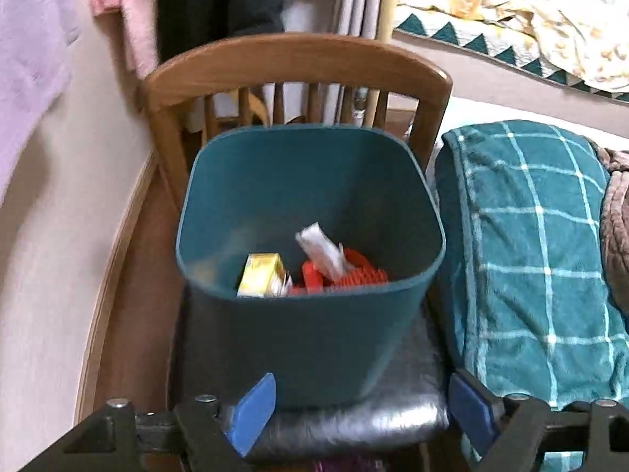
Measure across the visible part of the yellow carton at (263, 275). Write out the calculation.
True span ≈ 5.7 cm
Endpoints: (243, 275), (285, 275)
Span in the image = 285 - 243 = 42 px
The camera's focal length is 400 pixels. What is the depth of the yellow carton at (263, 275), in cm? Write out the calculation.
Distance from the camera = focal length * true span / span in the image = 400 * 5.7 / 42 = 54.3 cm
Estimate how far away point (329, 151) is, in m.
0.441
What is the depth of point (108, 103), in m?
0.917
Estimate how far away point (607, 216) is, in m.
0.589
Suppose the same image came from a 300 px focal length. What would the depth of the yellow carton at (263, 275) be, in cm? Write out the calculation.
Distance from the camera = focal length * true span / span in the image = 300 * 5.7 / 42 = 40.7 cm
